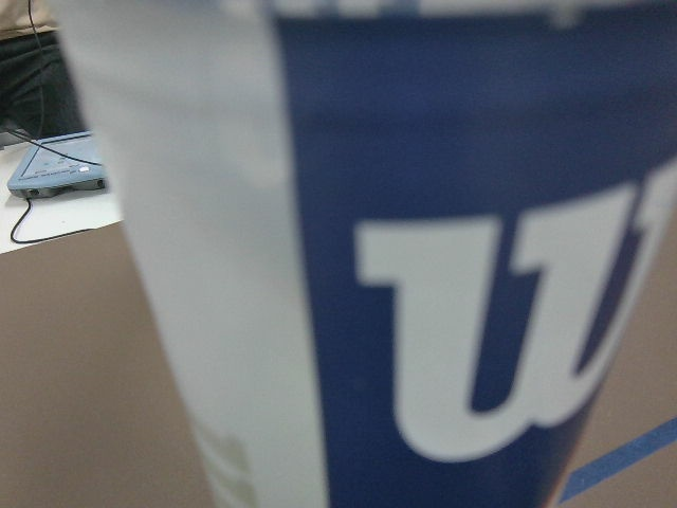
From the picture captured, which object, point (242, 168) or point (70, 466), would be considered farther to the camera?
point (70, 466)

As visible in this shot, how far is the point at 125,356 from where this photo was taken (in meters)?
0.341

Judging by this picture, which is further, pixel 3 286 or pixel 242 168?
pixel 3 286

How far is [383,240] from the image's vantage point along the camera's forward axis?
0.386ft

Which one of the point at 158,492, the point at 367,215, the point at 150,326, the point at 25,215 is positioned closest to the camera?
the point at 367,215

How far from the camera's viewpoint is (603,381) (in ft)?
0.938

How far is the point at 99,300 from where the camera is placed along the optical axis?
15.58 inches

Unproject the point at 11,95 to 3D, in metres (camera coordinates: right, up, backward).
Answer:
(-0.773, 0.379, -1.154)

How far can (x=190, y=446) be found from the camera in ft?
0.908

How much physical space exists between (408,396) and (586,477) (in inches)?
6.61

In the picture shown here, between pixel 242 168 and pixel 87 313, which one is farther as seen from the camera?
pixel 87 313

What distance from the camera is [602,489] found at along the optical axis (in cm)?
23.8

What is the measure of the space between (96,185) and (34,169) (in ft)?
0.415

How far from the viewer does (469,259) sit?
125 mm

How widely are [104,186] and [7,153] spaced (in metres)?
0.359

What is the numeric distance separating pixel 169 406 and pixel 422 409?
21.3cm

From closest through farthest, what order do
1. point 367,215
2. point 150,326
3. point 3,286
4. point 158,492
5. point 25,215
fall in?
point 367,215 < point 158,492 < point 150,326 < point 3,286 < point 25,215

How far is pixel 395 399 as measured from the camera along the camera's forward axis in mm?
132

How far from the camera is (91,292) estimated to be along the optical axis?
40.5cm

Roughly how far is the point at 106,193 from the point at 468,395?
2.602 ft

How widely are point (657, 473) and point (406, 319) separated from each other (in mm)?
206

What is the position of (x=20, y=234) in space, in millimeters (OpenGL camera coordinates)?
(-465, 32, -717)

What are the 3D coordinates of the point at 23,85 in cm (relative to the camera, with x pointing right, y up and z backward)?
(-74.8, 40.6, -116.1)
